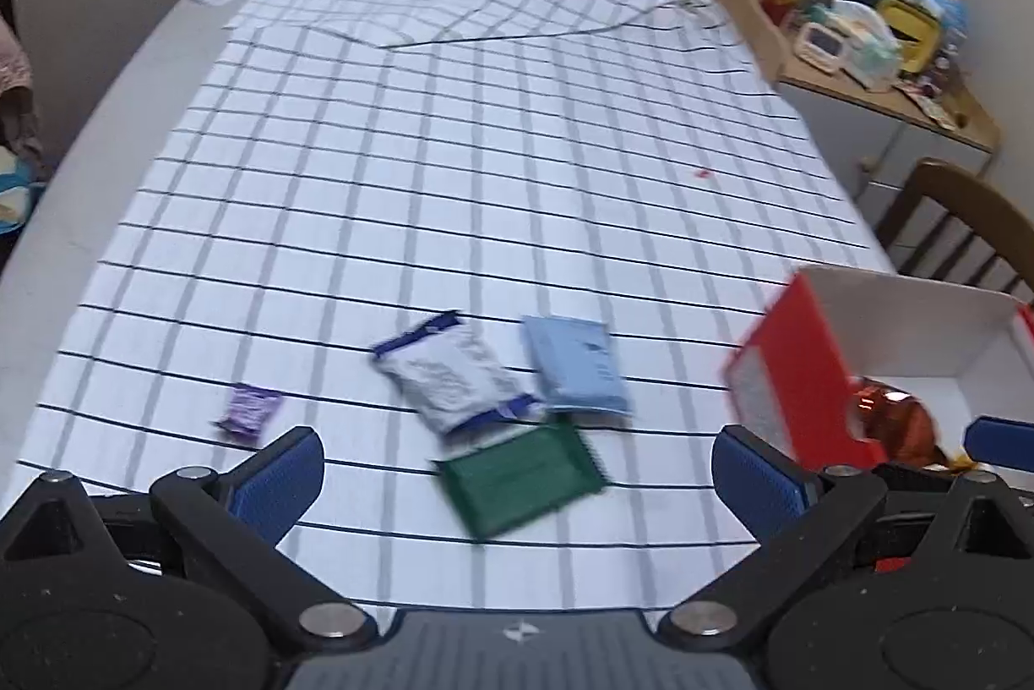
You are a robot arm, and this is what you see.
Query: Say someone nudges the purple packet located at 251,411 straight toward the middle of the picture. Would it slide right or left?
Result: right
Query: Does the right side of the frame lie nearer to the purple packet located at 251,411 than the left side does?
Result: no
